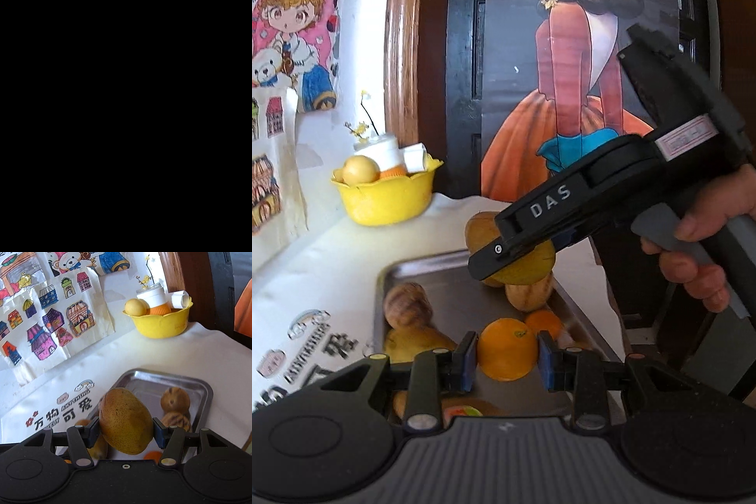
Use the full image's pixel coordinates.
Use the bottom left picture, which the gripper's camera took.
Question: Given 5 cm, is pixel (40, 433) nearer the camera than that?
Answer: nope

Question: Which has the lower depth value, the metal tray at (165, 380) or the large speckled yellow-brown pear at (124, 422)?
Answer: the large speckled yellow-brown pear

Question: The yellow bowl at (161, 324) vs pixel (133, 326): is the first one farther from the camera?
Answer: nope

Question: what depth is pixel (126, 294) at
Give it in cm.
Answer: 44.6 cm

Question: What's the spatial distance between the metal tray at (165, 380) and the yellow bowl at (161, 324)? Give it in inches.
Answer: 6.4 in

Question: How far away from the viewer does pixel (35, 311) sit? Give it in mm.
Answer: 319 mm

